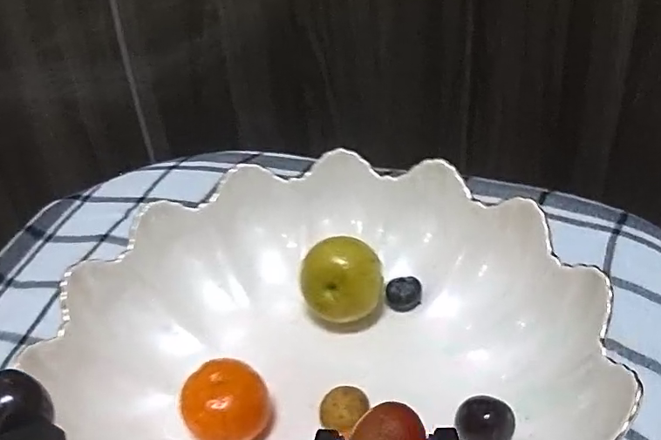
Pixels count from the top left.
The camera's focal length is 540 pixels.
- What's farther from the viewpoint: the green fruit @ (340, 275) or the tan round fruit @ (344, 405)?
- Seen from the camera, of the green fruit @ (340, 275) and the tan round fruit @ (344, 405) the further one is the green fruit.
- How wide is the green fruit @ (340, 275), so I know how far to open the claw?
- To fit around the green fruit @ (340, 275), the fingers should spread 4.5 centimetres.
